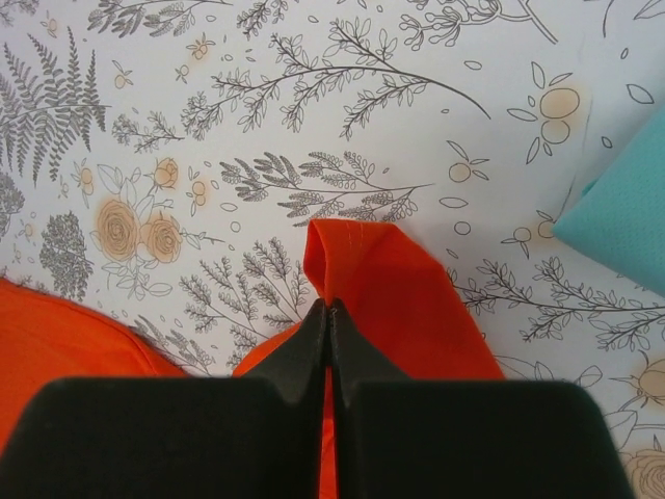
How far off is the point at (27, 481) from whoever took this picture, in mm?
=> 29 millimeters
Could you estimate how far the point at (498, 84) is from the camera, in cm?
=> 15.6 centimeters
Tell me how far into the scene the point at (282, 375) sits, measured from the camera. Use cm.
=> 7.9 centimeters
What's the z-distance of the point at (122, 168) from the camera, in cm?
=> 25.0 centimeters
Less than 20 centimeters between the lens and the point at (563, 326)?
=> yes
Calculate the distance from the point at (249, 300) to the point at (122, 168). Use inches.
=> 4.7 inches
